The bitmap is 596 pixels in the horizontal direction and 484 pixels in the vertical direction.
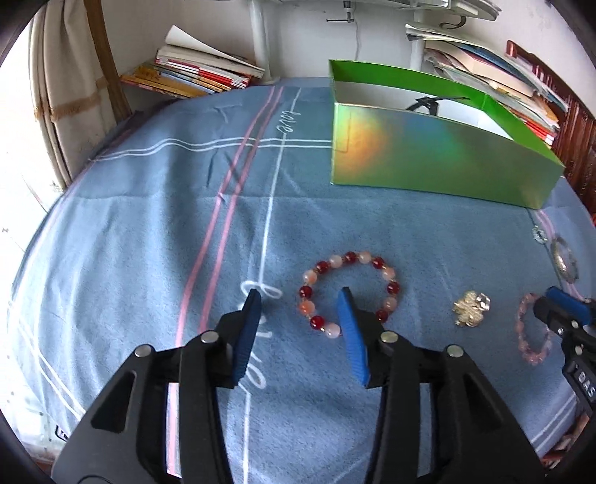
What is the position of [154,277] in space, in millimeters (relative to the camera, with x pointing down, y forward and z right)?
(30, 142, -104)

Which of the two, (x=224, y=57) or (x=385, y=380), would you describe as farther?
(x=224, y=57)

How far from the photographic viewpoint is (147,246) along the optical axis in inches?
6.26

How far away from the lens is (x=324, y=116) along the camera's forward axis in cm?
27.7

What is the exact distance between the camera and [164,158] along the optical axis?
9.11 inches

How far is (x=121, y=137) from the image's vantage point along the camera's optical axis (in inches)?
12.84

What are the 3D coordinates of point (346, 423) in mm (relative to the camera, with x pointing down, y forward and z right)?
(94, 85, 25)

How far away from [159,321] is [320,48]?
0.596 m

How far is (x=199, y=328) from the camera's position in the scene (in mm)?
119

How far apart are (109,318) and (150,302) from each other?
4.4 centimetres

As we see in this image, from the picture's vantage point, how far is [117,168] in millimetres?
251

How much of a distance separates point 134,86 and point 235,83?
245 mm

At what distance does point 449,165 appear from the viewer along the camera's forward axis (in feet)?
0.496

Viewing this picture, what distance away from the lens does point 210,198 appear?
0.188m

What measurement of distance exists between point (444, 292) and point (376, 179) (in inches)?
4.05

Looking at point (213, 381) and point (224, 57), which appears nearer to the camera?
point (213, 381)

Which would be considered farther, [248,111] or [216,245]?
[248,111]
